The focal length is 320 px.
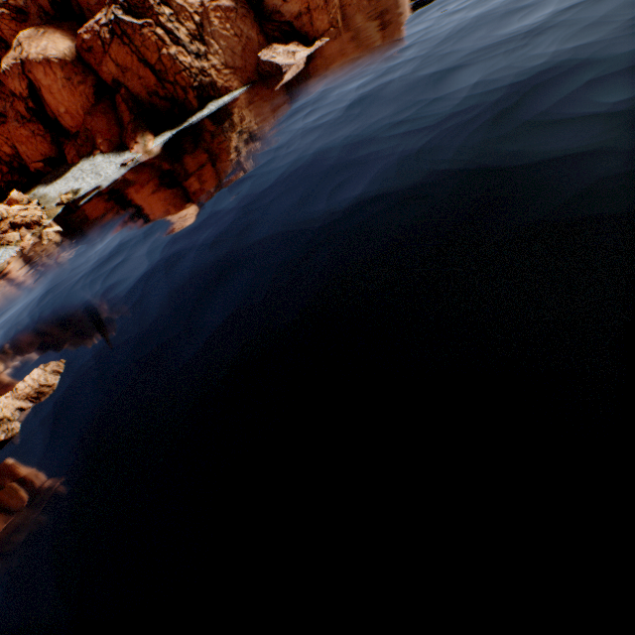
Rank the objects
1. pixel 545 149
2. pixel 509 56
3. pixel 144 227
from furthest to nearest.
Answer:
pixel 144 227 → pixel 509 56 → pixel 545 149

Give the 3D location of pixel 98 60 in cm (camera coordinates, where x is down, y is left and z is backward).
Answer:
(-3735, 3174, -4606)

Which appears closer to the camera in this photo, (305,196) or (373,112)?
(305,196)

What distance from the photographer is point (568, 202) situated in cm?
1040

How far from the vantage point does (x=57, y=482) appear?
1138 cm

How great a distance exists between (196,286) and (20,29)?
227ft

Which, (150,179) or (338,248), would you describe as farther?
(150,179)

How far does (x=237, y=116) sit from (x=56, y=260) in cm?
2494

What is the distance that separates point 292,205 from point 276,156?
857 cm

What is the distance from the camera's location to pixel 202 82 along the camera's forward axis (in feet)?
154

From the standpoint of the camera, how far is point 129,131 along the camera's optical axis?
47.7 m

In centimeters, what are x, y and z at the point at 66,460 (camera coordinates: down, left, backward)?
(537, 938, -1189)

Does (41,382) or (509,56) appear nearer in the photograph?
(41,382)

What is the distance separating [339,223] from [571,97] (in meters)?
11.5

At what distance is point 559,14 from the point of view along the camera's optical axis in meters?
20.1

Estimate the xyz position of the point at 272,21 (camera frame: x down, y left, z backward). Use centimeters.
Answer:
(-4443, 677, -4762)

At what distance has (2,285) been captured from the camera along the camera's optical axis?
30828 mm

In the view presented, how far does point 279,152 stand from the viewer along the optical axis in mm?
24188

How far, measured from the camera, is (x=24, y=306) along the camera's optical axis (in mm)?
24547

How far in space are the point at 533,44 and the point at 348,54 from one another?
76.4 feet

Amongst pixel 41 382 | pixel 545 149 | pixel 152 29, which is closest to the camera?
pixel 545 149

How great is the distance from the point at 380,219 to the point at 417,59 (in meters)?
20.8

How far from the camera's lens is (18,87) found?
50.3 meters
